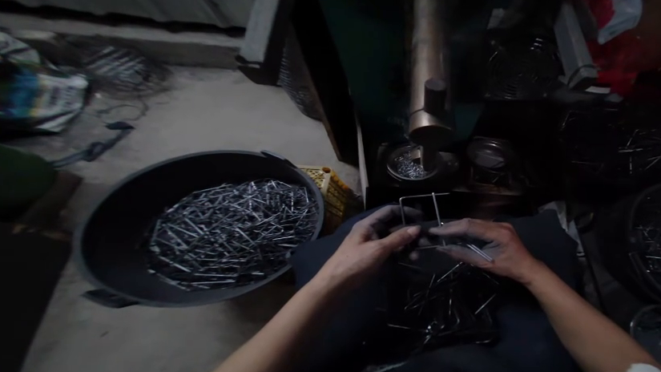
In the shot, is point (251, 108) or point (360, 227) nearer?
point (360, 227)

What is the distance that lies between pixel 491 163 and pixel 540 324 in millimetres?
631

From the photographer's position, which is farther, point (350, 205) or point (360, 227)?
point (350, 205)

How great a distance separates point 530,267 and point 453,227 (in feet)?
0.379

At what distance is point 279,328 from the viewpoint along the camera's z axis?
0.974 ft

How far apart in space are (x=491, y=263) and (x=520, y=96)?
0.452m

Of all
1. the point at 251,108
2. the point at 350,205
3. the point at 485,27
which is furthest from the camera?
the point at 251,108

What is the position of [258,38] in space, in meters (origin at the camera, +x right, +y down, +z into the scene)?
(-0.067, -0.210, 0.342)

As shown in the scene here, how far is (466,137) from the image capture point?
0.681 metres

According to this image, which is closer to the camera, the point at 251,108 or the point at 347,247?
the point at 347,247

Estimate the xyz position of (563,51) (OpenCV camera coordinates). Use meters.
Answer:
(0.276, -0.235, 0.237)

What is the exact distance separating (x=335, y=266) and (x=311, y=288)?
0.038m

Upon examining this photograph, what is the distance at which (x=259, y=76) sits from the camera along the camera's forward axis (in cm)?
34.2

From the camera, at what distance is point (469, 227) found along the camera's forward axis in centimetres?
25.8

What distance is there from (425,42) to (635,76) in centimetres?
74.8

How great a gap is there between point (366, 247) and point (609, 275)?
654 millimetres

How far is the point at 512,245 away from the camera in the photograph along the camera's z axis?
0.762 ft

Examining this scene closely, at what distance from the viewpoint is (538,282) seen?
22.7 centimetres

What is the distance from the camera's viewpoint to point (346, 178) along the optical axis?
3.607ft

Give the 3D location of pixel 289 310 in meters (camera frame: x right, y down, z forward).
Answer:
(-0.038, 0.167, 0.299)

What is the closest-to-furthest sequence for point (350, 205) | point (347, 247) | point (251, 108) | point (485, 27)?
point (347, 247) → point (485, 27) → point (350, 205) → point (251, 108)

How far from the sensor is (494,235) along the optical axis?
0.783ft

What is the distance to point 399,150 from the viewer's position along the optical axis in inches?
31.22
